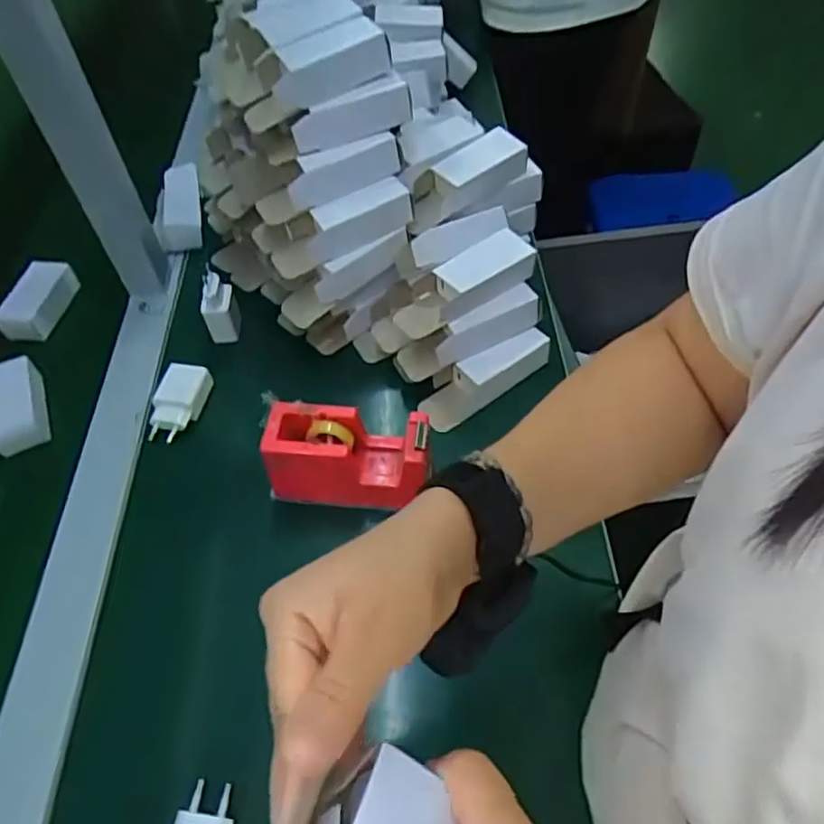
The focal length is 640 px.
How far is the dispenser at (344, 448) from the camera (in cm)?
52.0
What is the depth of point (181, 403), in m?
0.58
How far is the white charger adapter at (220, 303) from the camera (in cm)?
63.8
